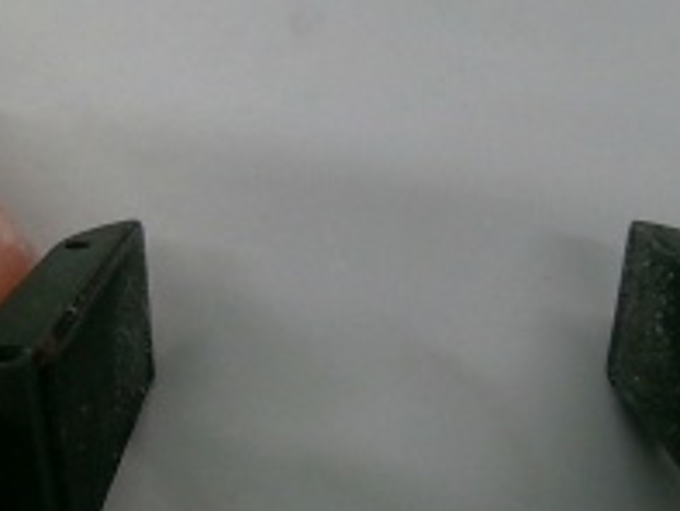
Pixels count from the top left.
Pixel (129,136) — depth?
12.3 cm
Depth of pixel (205,246) from the viewer?
11.5 cm
Distance of pixel (367,188) from the lens?
12.1 cm
Guess how far pixel (633,236) is from the lens.
9.0 cm
Need depth of pixel (288,63) from the camera.
13.2 cm
How far does the camera sit from pixel (63,191)?
11.8 cm
Checking: how far is pixel (288,63) from pixel (633,236)?
6.8 cm
